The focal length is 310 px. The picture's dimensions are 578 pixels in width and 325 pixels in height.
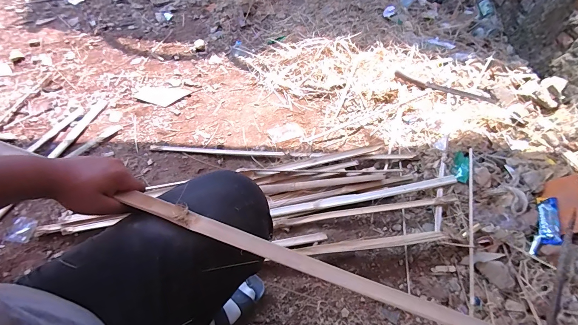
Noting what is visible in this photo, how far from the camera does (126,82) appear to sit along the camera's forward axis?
3.944 feet

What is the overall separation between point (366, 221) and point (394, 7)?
1.267 metres

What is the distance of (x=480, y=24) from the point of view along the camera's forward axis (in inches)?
62.75

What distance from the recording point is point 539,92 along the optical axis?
125.2cm

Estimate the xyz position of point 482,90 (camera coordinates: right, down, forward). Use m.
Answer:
(0.778, -0.290, 1.238)

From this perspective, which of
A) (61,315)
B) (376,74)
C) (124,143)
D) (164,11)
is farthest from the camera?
(164,11)

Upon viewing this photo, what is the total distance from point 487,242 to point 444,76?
72.0 cm

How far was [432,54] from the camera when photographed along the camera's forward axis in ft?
4.521

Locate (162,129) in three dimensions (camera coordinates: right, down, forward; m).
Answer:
(-0.442, -0.117, 1.075)

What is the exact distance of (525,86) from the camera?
130.6 cm

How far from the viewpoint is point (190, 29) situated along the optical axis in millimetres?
1511

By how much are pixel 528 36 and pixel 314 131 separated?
1.176 meters

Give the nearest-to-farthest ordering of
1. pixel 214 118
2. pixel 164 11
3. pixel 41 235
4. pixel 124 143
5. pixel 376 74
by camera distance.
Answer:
1. pixel 41 235
2. pixel 124 143
3. pixel 214 118
4. pixel 376 74
5. pixel 164 11

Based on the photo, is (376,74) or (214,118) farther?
(376,74)

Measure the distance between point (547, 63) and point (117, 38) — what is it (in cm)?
192.8

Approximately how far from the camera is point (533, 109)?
1.217 m

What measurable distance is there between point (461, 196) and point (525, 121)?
47.5 centimetres

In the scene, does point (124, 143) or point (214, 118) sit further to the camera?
point (214, 118)

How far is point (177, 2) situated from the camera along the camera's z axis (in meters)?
1.628

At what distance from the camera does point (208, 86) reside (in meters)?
1.243

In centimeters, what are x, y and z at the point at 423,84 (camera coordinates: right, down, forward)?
(54.4, -31.6, 124.0)

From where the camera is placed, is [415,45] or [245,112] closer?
[245,112]

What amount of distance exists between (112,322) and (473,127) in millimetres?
1176
